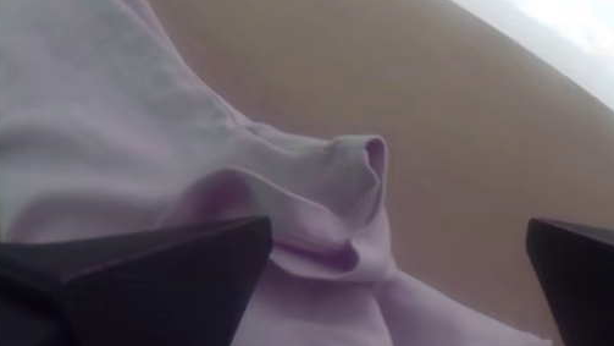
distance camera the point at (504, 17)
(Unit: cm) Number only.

37.4

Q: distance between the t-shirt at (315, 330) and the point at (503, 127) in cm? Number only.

15.1

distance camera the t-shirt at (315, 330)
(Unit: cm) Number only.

19.2

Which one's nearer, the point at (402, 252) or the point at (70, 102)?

point at (402, 252)

